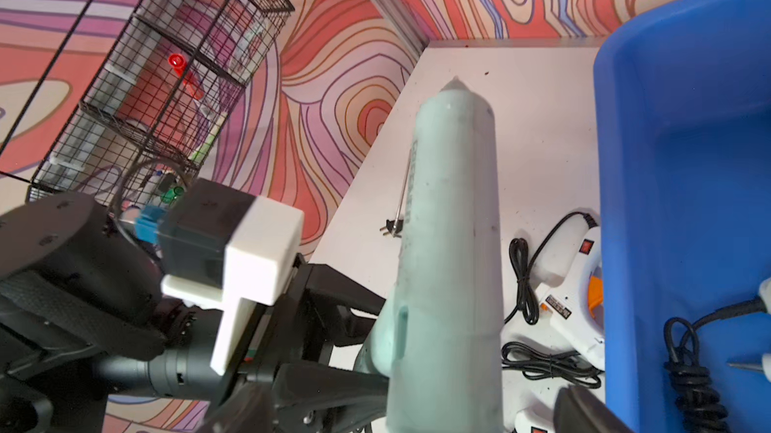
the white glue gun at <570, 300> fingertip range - 288 mm
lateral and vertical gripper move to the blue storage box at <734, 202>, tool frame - 292 mm right; 38 mm down
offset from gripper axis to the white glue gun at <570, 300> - 153 mm right; 133 mm down
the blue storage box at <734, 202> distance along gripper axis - 220 mm
